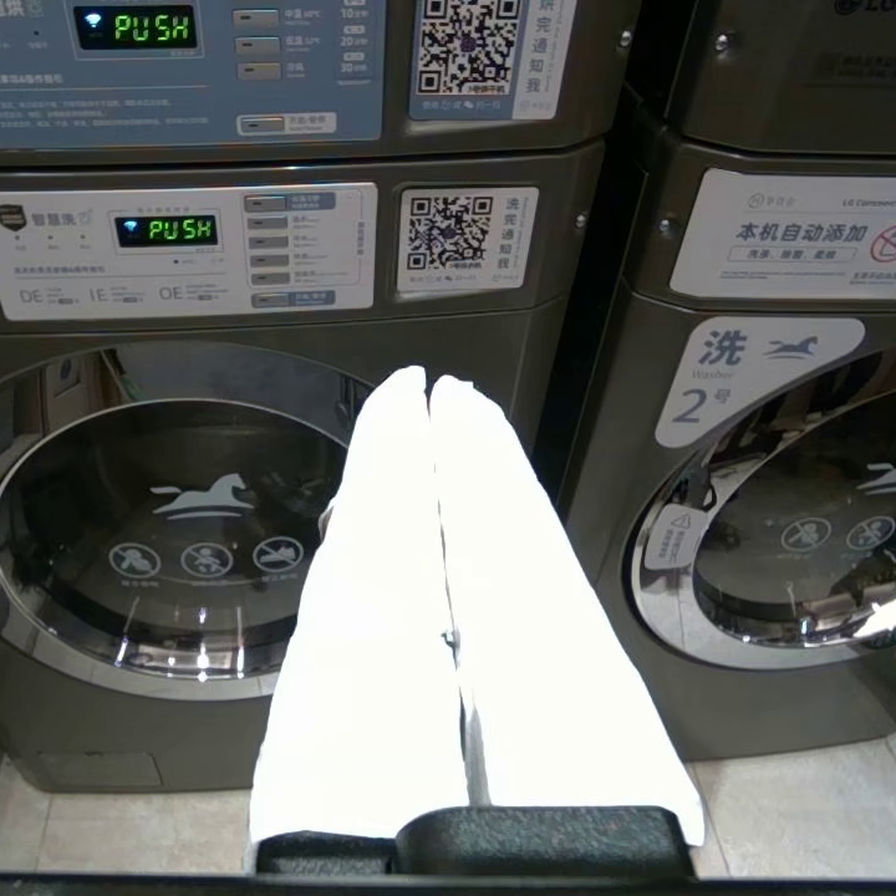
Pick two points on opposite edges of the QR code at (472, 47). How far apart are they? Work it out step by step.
Actual size ≈ 6.0 cm
Edges: (419, 47), (514, 47)
Size in the image = 514 - 419 = 95 px
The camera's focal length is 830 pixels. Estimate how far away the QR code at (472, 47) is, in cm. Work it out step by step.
Distance from the camera = focal length * actual size / size in the image = 830 * 6.0 / 95 = 52.4 cm
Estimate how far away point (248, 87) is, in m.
0.513
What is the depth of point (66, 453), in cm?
75.0
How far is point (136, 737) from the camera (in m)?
1.100
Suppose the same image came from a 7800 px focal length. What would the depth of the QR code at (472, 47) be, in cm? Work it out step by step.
Distance from the camera = focal length * actual size / size in the image = 7800 * 6.0 / 95 = 492.6 cm
